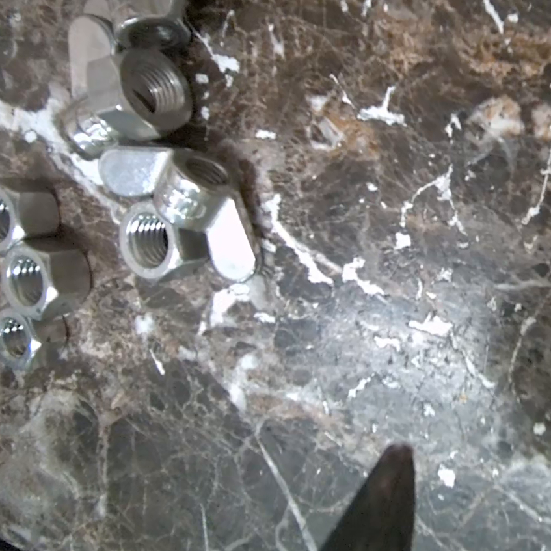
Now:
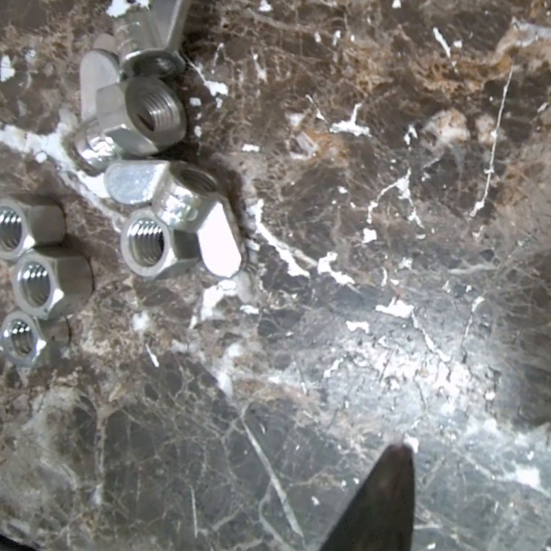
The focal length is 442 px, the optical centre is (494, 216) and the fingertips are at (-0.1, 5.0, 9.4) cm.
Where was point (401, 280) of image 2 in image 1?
[438, 294]
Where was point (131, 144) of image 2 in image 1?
[128, 128]
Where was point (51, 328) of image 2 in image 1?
[46, 328]
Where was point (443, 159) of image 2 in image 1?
[491, 156]
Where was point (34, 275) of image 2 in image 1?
[25, 271]
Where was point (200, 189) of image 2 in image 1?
[208, 183]
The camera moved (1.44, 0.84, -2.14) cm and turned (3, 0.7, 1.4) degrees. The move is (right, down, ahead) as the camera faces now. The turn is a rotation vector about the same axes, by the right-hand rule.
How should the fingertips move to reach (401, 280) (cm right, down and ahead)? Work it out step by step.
In image 1: (438, 294)
Lens distortion: small
Corrected for the turn = (438, 294) rotated by (-3, -0.7, -1.4) degrees = (434, 320)
Shift in y = 320 - 280 = 40 px
Pixels from centre = 320 - 216 = 104 px
Depth = (focal length * move down - pixels from centre * move ahead) / shift = (442 * 0.84 - 104 * (-2.14)) / 40 = (371.28 - (-222.56)) / 40 = 593.84 / 40 = 14.8 cm
Right of the camera = (x - centre x) * depth / focal length = (401 - 494) * 14.8 / 442 = -3.1 cm
Down from the camera = (y - centre y) * depth / focal length = (280 - 216) * 14.8 / 442 = 2.1 cm
Offset = (right, down, depth) - fingertips = (-3.1, 2.1, 14.8) - (-0.1, 5.0, 9.4) = (-3.0, -2.9, 5.4) cm
Between the fingers? no
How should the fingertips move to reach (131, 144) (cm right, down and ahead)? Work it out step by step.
In image 1: (128, 128)
Lens distortion: small
Corrected for the turn = (128, 128) rotated by (-3, -0.7, -1.4) degrees = (120, 160)
Shift in y = 160 - 144 = 16 px
Pixels from centre = 160 - 216 = -56 px
Depth = (focal length * move down - pixels from centre * move ahead) / shift = (442 * 0.84 - (-56) * (-2.14)) / 16 = (371.28 - 119.84) / 16 = 251.44 / 16 = 15.7 cm
Right of the camera ≈ -13.0 cm
Down from the camera ≈ -2.4 cm
Offset = (right, down, depth) - fingertips = (-13.0, -2.4, 15.7) - (-0.1, 5.0, 9.4) = (-12.9, -7.4, 6.3) cm
Between the fingers? no
